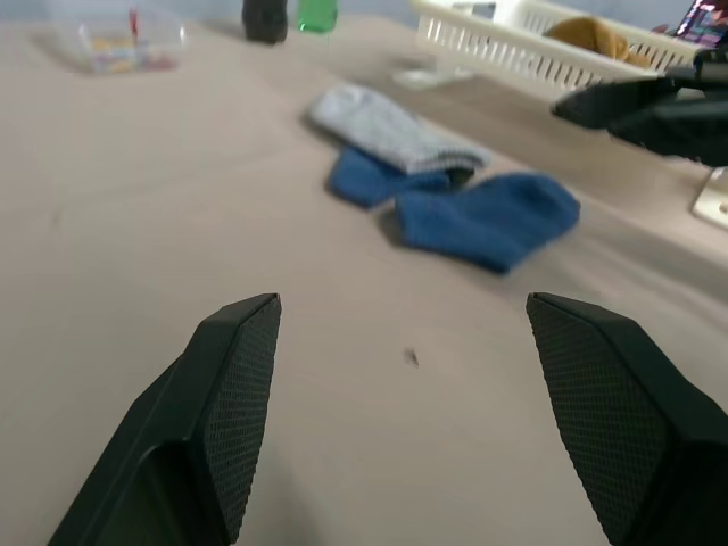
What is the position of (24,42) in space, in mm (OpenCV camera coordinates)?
(-336, -233, 436)

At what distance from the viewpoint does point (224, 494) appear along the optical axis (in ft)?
0.21

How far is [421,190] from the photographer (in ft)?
1.06

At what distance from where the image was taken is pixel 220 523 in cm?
6.4

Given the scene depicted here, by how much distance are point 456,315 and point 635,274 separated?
14.9 cm

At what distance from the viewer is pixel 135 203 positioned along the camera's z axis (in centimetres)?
26.6

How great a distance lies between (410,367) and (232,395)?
0.14 metres

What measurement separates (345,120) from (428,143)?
0.07m

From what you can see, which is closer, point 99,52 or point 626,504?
point 626,504

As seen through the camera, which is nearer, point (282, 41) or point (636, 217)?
point (636, 217)

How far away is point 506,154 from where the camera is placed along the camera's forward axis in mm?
425

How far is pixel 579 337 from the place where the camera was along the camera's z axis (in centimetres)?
8.0

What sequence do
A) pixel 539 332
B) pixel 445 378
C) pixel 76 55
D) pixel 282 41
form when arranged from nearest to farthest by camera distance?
pixel 539 332, pixel 445 378, pixel 76 55, pixel 282 41

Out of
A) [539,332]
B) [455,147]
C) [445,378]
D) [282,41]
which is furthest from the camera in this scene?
[282,41]

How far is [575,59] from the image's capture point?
0.36 m

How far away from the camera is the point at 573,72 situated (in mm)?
365

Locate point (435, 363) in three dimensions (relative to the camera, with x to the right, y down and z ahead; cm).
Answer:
(3.3, 4.0, 20.8)

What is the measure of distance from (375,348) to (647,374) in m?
0.15

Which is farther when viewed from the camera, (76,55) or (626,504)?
(76,55)

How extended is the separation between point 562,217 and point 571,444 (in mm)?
279

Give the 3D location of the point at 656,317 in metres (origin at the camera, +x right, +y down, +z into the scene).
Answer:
(0.175, 0.024, 0.266)

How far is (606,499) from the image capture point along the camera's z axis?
0.233 feet
